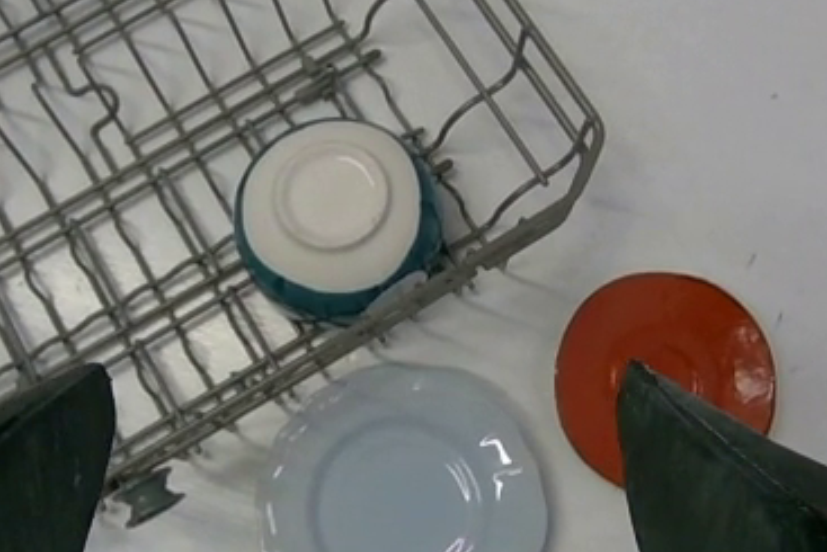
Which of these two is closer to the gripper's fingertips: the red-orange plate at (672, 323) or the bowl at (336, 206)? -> the bowl
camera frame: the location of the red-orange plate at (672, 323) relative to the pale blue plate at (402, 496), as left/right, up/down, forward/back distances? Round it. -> right by 6 inches, up by 4 inches, forward by 1 inch
